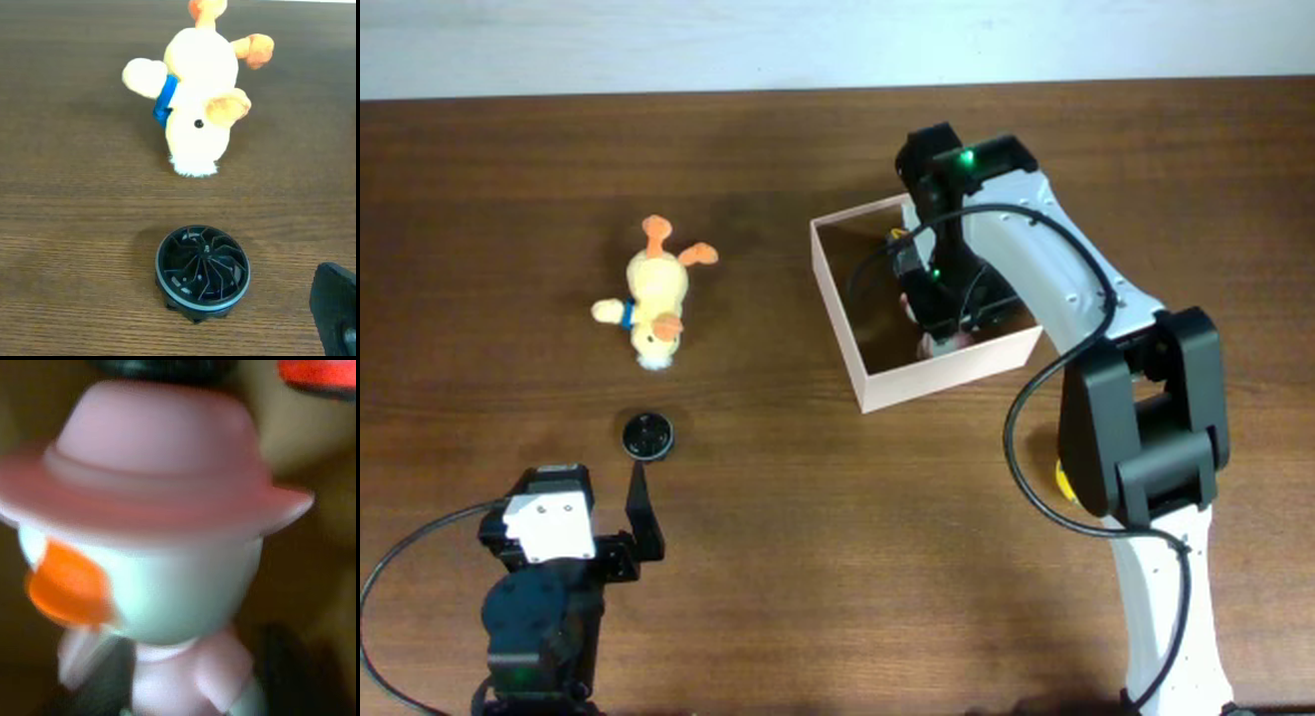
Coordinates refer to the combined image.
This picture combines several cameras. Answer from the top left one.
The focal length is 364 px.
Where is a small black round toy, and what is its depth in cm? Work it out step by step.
Position in the image: (200, 269)
Edges: (156, 270), (249, 270)
Size in pixels = 249 − 156 = 93 px
Actual size ≈ 5.0 cm
Distance = focal length × actual size / size in pixels = 364 × 5.0 / 93 = 19.6 cm
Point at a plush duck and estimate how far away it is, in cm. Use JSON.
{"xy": [198, 95], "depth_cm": 27.0}
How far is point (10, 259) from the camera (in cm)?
22.5
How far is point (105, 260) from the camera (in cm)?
22.6
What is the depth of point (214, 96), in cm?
27.2
